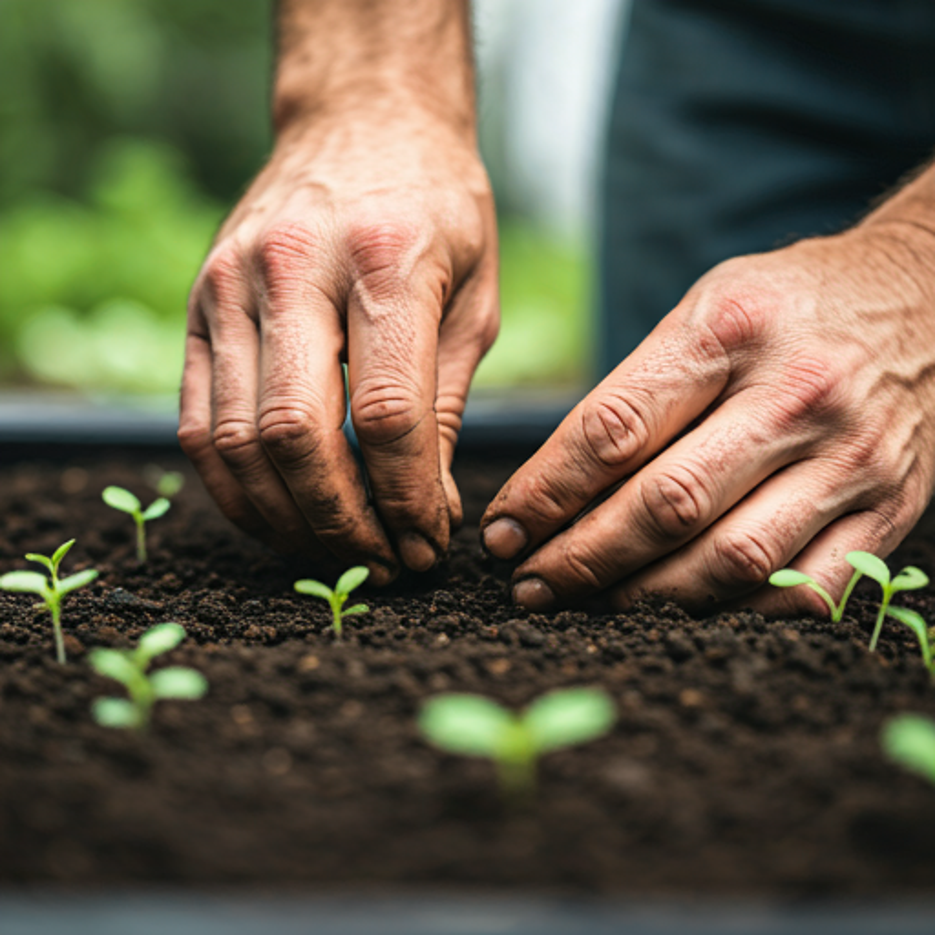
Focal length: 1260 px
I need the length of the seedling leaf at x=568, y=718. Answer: 17 millimetres
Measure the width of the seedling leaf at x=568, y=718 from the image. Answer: 11 millimetres
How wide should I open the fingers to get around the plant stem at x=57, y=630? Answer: 2 millimetres
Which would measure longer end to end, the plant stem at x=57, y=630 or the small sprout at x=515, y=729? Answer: the small sprout
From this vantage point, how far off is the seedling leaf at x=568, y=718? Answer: 250 millimetres
